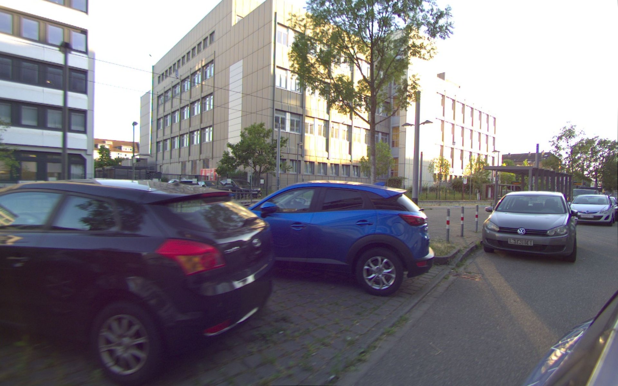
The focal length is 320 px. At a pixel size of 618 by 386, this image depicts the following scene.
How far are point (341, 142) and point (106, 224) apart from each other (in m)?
40.9

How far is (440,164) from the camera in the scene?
47332 millimetres

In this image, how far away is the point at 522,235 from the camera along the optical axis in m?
6.81

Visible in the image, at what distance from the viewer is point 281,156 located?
32.8 m

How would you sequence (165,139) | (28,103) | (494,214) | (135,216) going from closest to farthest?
(135,216) < (494,214) < (28,103) < (165,139)

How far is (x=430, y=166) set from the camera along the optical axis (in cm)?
5194

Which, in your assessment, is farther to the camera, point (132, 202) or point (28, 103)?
point (28, 103)

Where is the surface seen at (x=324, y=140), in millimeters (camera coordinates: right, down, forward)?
(2472, -5989, 40385)

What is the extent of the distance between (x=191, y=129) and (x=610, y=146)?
53881mm

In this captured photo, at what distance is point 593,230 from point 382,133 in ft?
123

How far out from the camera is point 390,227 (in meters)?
4.40

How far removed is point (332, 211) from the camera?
4.64m

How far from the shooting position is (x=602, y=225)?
45.4 feet

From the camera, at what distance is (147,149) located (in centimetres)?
7209

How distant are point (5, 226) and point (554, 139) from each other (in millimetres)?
33414

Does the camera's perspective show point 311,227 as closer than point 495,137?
Yes

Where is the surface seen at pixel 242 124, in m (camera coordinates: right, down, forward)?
(-7.70, -7.70, 39.40)

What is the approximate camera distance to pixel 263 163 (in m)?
32.2

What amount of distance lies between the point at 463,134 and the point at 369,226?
231 ft

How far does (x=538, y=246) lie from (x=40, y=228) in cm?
821

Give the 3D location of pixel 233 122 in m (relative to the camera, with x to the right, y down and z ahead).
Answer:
(-9.23, -8.39, 41.50)

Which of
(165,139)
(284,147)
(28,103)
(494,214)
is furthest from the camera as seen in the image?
(165,139)
